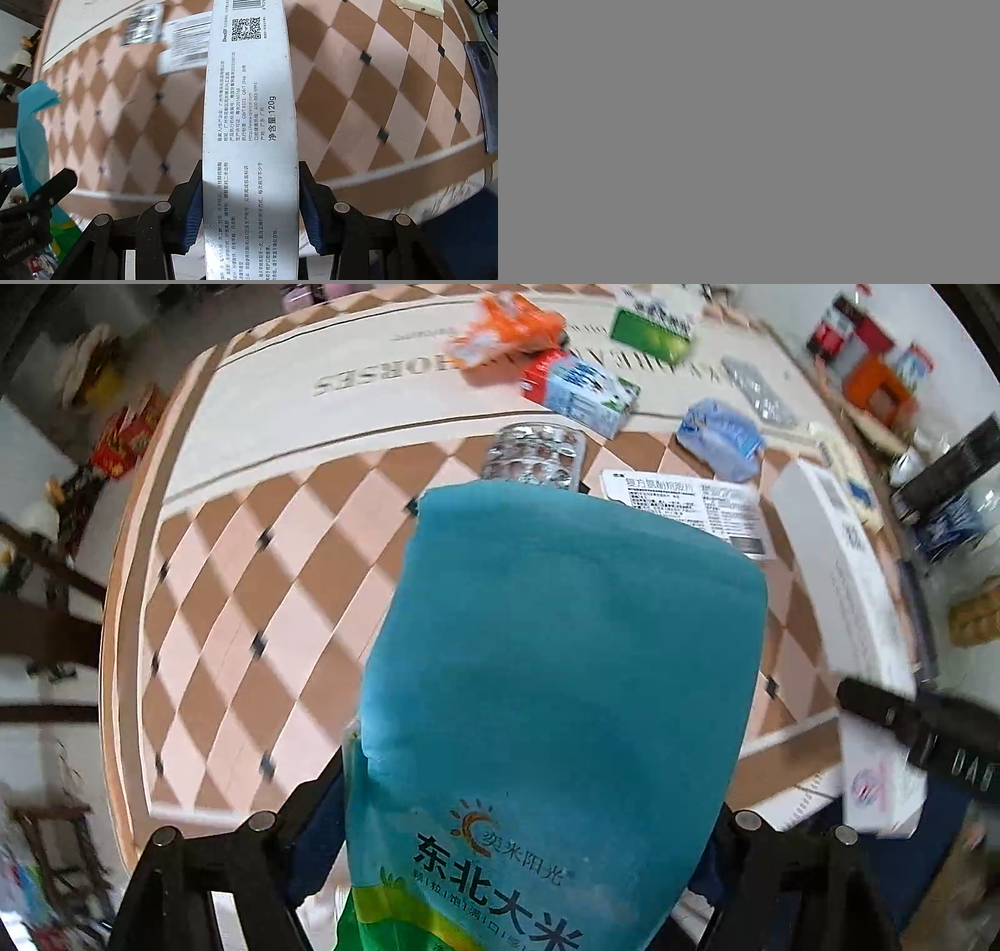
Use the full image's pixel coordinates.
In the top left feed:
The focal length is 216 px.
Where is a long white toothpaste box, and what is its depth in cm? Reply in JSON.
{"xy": [250, 83], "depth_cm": 11.2}
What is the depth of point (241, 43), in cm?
11.9
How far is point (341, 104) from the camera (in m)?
0.197
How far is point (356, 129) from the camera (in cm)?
19.1
